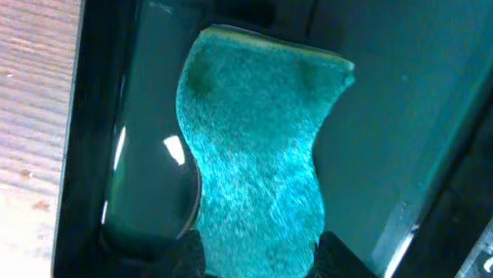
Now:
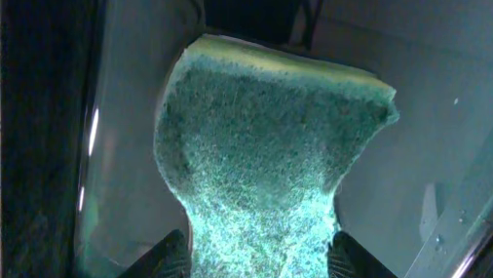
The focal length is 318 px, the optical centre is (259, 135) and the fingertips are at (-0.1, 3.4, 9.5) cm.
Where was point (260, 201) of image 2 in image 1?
[255, 144]
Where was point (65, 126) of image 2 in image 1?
[108, 92]
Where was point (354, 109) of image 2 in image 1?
[321, 73]
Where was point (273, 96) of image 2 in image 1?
[264, 63]
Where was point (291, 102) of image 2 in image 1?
[277, 68]
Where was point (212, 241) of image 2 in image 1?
[218, 185]
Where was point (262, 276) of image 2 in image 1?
[257, 209]
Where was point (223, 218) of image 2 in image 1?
[227, 162]
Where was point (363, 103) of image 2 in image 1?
[328, 69]
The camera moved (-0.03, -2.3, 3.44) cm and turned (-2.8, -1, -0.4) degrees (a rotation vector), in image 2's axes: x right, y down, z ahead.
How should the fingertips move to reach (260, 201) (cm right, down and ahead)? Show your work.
Match in image 1: (255, 144)
Lens distortion: small
Corrected for the turn = (255, 144) rotated by (2.8, 1, 0.4) degrees = (261, 128)
Parallax in y = 128 - 201 = -73 px
Pixels from centre = 128 - 135 = -7 px
Depth = (focal length × move down - pixels from centre × move ahead) / parallax = (318 × (-2.3) - (-7) × 3.44) / (-73) = (-731.4 - (-24.08)) / (-73) = -707.32 / (-73) = 9.7 cm
Right of the camera = (x - centre x) × depth / focal length = (260 - 259) × 9.7 / 318 = 0.0 cm
Down from the camera = (y - centre y) × depth / focal length = (201 - 135) × 9.7 / 318 = 2.0 cm
Offset = (right, down, depth) - fingertips = (0.0, 2.0, 9.7) - (-0.1, 3.4, 9.5) = (0.1, -1.4, 0.2) cm
If I closed now, would that point be between the fingertips? maybe
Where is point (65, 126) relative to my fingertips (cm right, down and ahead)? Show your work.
Match in image 1: (108, 92)
Lens distortion: small
Corrected for the turn = (108, 92) rotated by (2.8, 1, 0.4) degrees = (114, 75)
Parallax in y = 75 - 126 = -51 px
Pixels from centre = 75 - 135 = -60 px
Depth = (focal length × move down - pixels from centre × move ahead) / parallax = (318 × (-2.3) - (-60) × 3.44) / (-51) = (-731.4 - (-206.4)) / (-51) = -525 / (-51) = 10.3 cm
Right of the camera = (x - centre x) × depth / focal length = (65 - 259) × 10.3 / 318 = -6.3 cm
Down from the camera = (y - centre y) × depth / focal length = (126 - 135) × 10.3 / 318 = -0.3 cm
Offset = (right, down, depth) - fingertips = (-6.3, -0.3, 10.3) - (-0.1, 3.4, 9.5) = (-6.2, -3.7, 0.8) cm
If I closed now, would that point be between the fingertips? no
